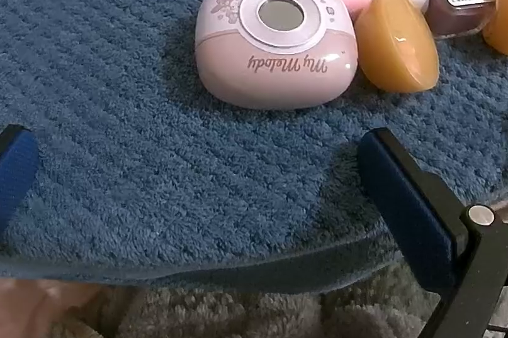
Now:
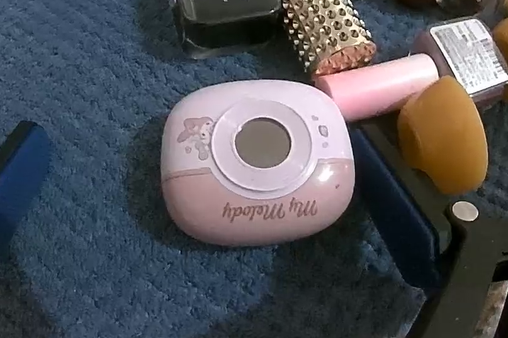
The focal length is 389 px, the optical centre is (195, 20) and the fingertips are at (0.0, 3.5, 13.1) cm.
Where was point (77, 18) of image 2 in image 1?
out of view
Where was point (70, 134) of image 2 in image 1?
[106, 32]
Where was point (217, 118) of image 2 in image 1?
out of view
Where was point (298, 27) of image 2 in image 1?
out of view
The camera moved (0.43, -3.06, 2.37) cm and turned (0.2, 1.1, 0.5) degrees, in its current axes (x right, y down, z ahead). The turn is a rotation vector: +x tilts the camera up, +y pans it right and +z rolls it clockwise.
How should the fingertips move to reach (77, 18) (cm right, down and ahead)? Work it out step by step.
Match in image 1: out of view, so can't triangulate
Depth ≈ 14.4 cm
Right of the camera = (x - centre x) · depth / focal length = (77 - 195) · 14.4 / 389 = -4.4 cm
Down from the camera = (y - centre y) · depth / focal length = (18 - 20) · 14.4 / 389 = -0.1 cm
Offset = (right, down, depth) - fingertips = (-4.4, -0.1, 14.4) - (0.0, 3.5, 13.1) = (-4.4, -3.6, 1.3) cm
If I closed now, would that point be between the fingertips? no
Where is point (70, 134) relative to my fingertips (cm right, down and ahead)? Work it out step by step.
Match in image 1: (106, 32)
Lens distortion: large, but it has little effect on this depth
Without the rotation = (106, 32) rotated by (-0.2, -1.1, -0.5) degrees = (98, 34)
Disparity in y = 34 - 134 = -100 px
Pixels from centre = 34 - 20 = 14 px
Depth = (focal length · move down - pixels from centre · move ahead) / disparity = (389 · (-3.06) - 14 · 2.37) / (-100) = (-1190.34 - 33.18) / (-100) = -1223.52 / (-100) = 12.2 cm
Right of the camera ≈ -4.2 cm
Down from the camera ≈ 3.8 cm
Offset = (right, down, depth) - fingertips = (-4.2, 3.8, 12.2) - (0.0, 3.5, 13.1) = (-4.2, 0.3, -0.9) cm
If I closed now, would that point be between the fingertips? maybe
